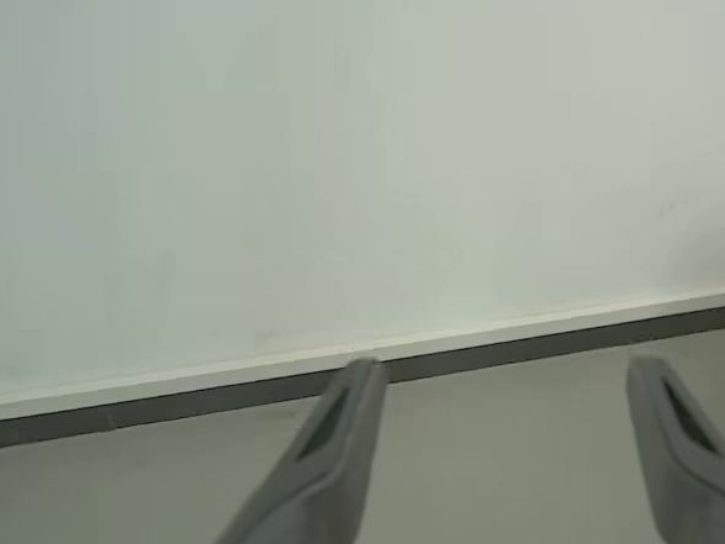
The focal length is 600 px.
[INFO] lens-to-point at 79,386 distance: 71.6 centimetres
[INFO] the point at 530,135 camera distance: 61.1 centimetres
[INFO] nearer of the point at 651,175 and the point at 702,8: The point at 702,8
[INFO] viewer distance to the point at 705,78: 59.2 centimetres
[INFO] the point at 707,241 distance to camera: 70.3 centimetres
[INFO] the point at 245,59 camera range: 55.8 centimetres
